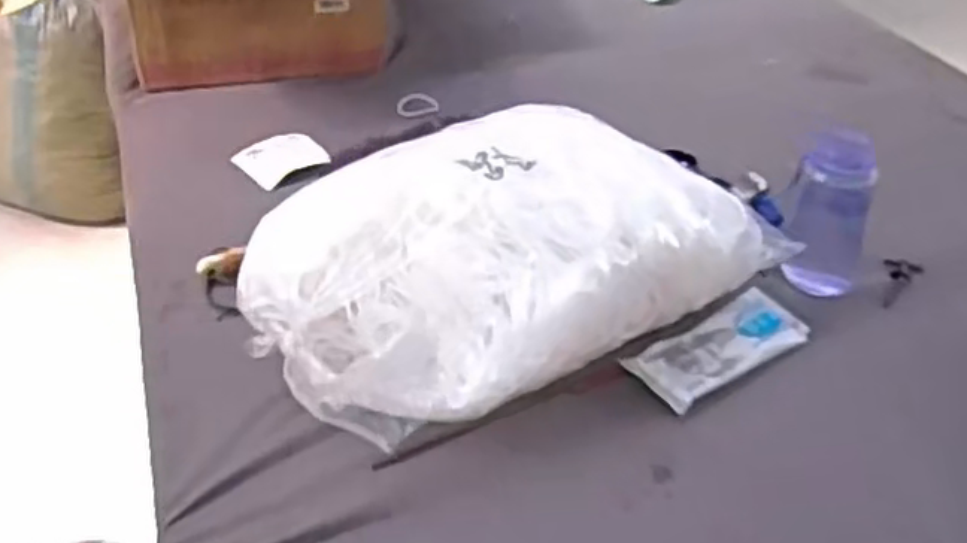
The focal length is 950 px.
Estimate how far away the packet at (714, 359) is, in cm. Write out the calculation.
Edge pixels: (648, 389), (789, 311)
Physical size ≈ 15.9 cm
Size in pixels = √((789 − 648)² + (389 − 311)²) = 161 px
Depth = focal length × physical size ÷ size in pixels = 950 × 15.9 ÷ 161 = 93.8 cm
